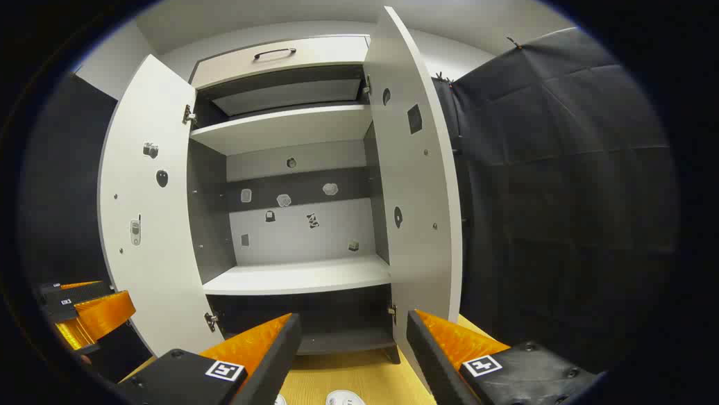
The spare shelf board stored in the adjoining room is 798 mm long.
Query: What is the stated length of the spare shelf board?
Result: 798 mm
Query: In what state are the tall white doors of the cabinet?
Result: Open
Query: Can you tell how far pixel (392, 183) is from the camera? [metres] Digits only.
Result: 0.394
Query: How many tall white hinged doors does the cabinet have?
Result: Two
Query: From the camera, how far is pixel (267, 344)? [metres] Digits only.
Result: 0.090
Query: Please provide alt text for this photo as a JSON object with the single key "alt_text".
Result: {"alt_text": "Wide-angle view of a white and grey cabinet with shelves and small stickers, with dark sheeting hanging at the sides and orange gripper fingers in the foreground."}
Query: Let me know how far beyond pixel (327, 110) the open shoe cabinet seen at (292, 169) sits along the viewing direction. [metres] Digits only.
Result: 0.234
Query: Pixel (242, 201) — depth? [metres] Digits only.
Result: 0.686
